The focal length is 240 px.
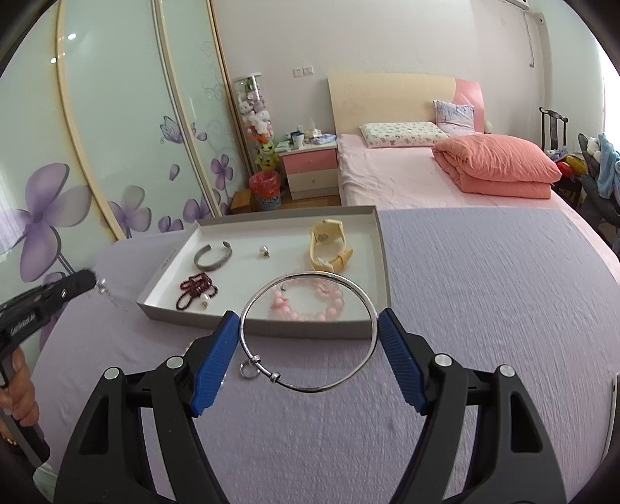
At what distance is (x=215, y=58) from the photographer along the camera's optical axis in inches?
57.15

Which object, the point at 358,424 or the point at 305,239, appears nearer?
the point at 358,424

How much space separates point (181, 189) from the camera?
4.091ft

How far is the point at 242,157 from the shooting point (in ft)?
6.807

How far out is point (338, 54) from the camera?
1516 mm

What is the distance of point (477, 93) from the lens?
1.447m

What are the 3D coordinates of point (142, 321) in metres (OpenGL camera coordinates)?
(-0.250, -0.104, -0.285)

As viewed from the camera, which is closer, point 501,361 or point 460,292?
point 501,361

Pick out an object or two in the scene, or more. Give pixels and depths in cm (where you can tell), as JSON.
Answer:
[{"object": "lilac table", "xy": [484, 291], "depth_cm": 23.2}, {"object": "thin silver bangle", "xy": [310, 333]}]

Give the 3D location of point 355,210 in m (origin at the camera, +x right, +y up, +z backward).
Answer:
(0.071, 0.064, -0.364)

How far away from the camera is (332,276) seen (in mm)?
141

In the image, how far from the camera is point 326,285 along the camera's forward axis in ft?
0.912

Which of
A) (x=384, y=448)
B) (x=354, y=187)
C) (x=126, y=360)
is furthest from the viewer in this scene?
(x=354, y=187)

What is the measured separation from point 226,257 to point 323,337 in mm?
206

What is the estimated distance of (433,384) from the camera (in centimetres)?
6.3

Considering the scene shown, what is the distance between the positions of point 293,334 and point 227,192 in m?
1.765

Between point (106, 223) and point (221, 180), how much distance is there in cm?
111.5

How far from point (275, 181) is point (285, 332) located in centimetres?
181.3
